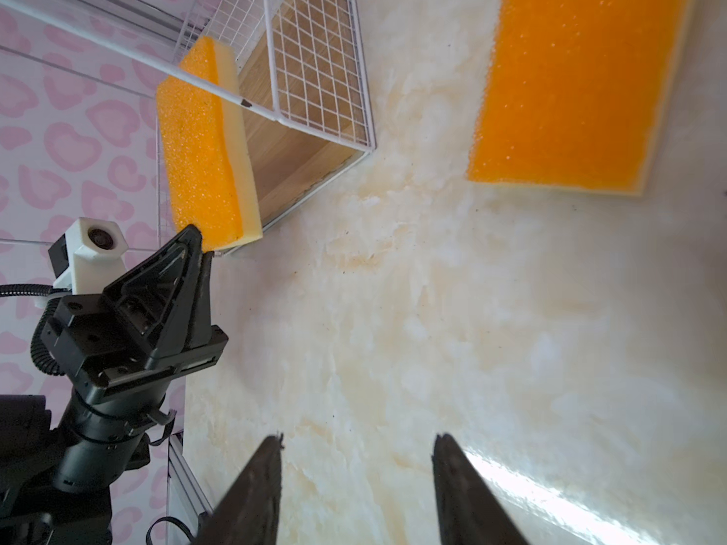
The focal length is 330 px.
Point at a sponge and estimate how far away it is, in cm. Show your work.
Position in the image: (592, 28)
Edges: (493, 56), (668, 91)
Apparent span = sqrt((668 - 493)^2 + (91 - 56)^2) = 178 px
True span: about 7.0 cm
Depth = focal length * true span / apparent span = 330 * 7.0 / 178 = 13.0 cm
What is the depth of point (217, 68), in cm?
20.5
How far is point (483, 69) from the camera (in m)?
0.18
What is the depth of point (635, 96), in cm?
12.0
